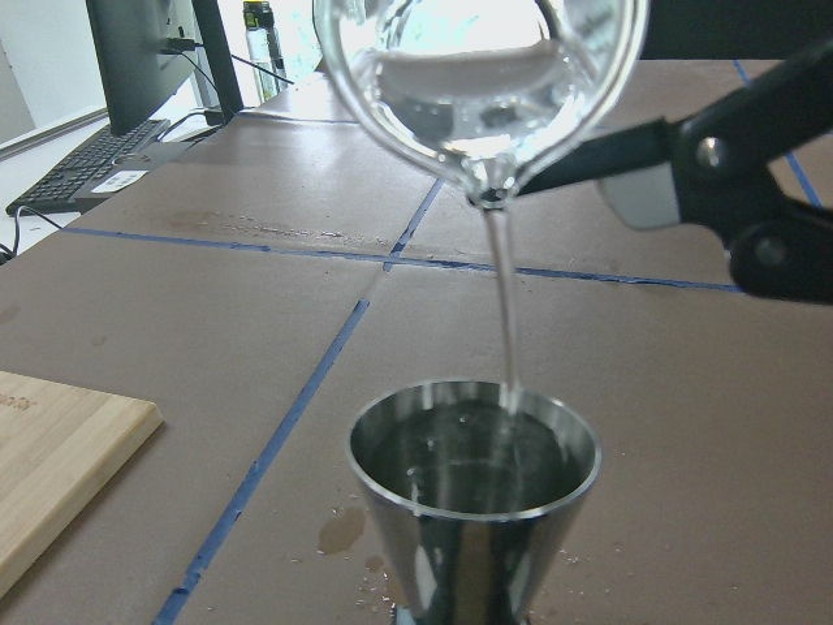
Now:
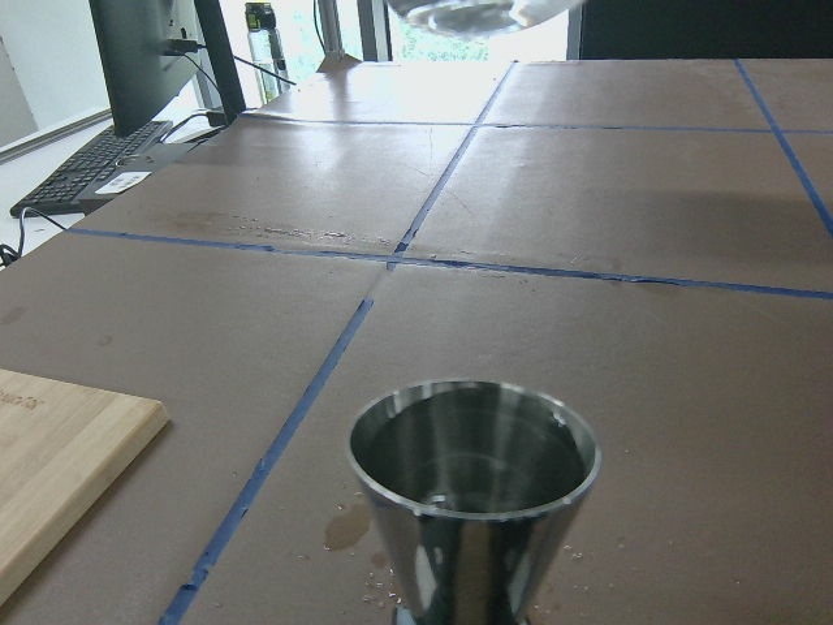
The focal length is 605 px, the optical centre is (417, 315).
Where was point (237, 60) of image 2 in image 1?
[235, 59]
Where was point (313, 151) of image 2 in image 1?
[310, 150]
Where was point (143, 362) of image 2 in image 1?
[137, 363]
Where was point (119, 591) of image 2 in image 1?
[110, 595]
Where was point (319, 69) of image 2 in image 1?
[317, 68]
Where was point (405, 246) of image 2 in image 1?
[402, 246]
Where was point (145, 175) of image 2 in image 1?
[141, 174]
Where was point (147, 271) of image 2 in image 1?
[142, 271]
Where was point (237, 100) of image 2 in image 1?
[235, 99]
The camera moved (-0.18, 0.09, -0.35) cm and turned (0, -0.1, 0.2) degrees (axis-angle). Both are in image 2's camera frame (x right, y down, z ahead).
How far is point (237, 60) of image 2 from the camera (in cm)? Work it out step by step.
Same point in image 1: (235, 59)
Lens distortion: small
Corrected for the turn = (235, 59) rotated by (0, 0.1, -0.2) degrees = (235, 60)
Parallax in x = 235 - 237 = -2 px, too small to triangulate
Estimated depth ≈ 108.7 cm
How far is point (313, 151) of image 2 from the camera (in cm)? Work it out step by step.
Same point in image 1: (310, 150)
Lens distortion: small
Corrected for the turn = (310, 150) rotated by (0, 0.1, -0.2) degrees = (311, 150)
Parallax in x = 311 - 313 = -2 px, too small to triangulate
Estimated depth ≈ 85.4 cm
